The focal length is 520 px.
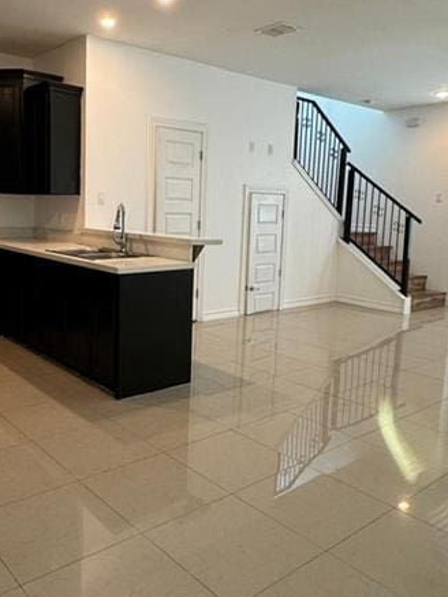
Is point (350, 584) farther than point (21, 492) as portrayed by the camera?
No

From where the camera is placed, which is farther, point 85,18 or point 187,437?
point 85,18

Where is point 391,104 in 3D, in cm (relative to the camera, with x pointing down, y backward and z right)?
(-299, -826, 253)

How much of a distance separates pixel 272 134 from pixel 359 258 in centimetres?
232

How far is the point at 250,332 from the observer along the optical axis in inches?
236

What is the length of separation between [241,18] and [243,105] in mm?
2055

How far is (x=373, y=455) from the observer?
3.15m

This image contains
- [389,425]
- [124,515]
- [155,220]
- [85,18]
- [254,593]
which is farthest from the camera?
[155,220]

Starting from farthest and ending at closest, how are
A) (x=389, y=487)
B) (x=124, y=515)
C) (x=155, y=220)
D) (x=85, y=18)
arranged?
(x=155, y=220) > (x=85, y=18) > (x=389, y=487) > (x=124, y=515)

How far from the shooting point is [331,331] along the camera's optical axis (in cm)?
628

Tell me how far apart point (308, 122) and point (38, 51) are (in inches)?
163

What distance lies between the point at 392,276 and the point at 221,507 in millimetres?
6192

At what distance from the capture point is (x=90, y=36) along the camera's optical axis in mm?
4886

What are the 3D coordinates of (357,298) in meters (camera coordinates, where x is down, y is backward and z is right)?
(-0.02, -8.08, 1.95)

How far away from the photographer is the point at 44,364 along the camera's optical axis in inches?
174

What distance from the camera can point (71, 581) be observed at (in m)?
1.93

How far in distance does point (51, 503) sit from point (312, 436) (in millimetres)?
1641

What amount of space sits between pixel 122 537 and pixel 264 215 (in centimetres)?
528

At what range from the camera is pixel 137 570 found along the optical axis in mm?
2016

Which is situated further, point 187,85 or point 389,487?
point 187,85

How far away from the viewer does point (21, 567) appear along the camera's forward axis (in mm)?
1968

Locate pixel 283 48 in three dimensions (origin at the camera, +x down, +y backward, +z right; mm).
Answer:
(-2549, -5321, 589)

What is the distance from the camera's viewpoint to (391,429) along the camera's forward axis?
354 cm
